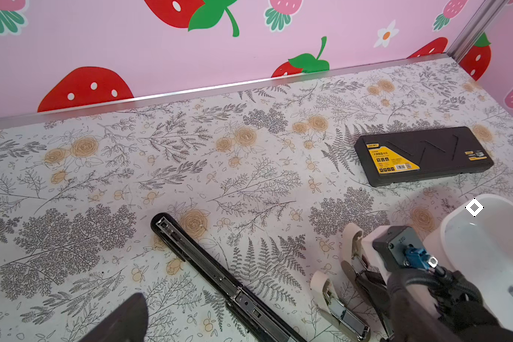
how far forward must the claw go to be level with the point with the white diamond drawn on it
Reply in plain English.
The along-axis distance from the fingertips to the point with the white diamond drawn on it works out to 24.5 centimetres.

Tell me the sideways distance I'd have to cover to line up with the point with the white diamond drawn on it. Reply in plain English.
Laterally, the point with the white diamond drawn on it lies away from the gripper tips by 31.1 centimetres to the right.

